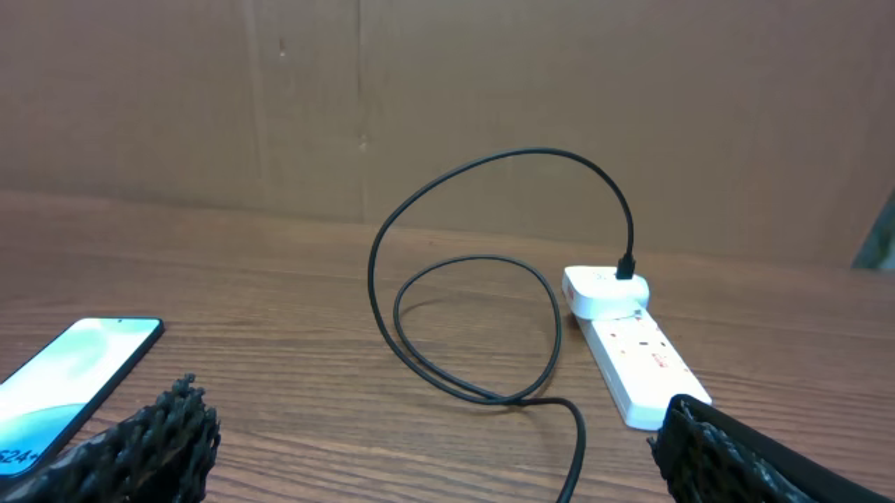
hand lateral shift for the phone ... Left: 28 cm
gripper approach distance the phone ... 18 cm
